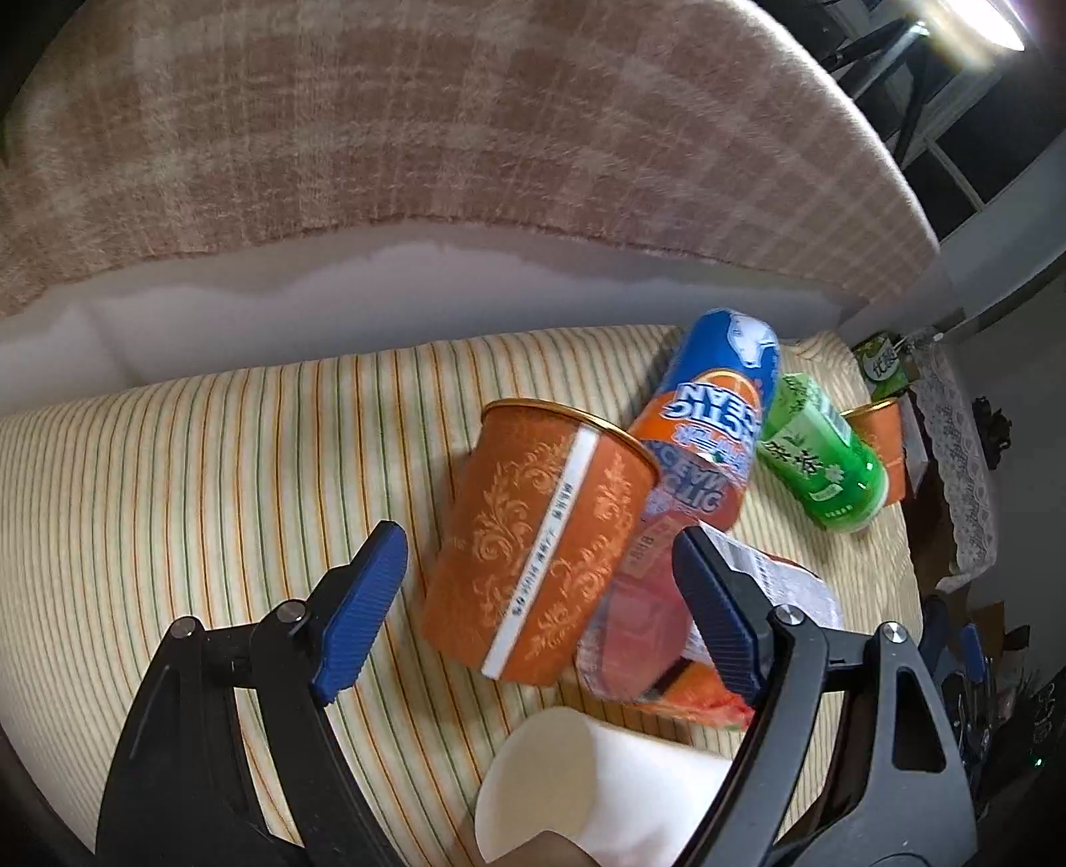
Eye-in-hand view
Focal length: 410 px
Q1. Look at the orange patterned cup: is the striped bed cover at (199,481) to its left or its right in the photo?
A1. Left

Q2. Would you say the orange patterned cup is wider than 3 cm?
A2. Yep

